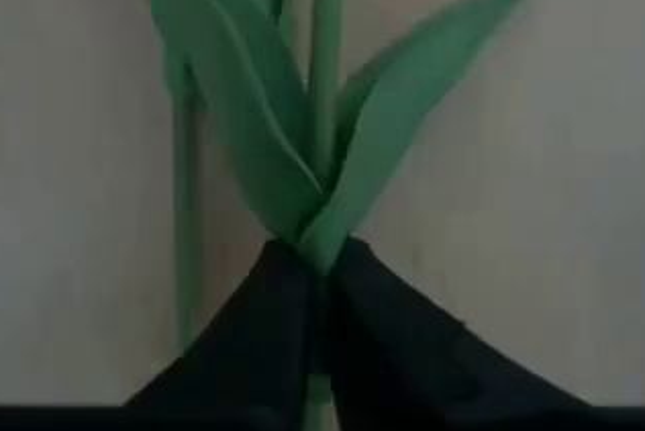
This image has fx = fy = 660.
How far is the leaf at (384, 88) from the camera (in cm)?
14.4
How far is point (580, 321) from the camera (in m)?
0.138
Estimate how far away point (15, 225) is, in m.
0.140
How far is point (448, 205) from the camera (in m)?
0.141
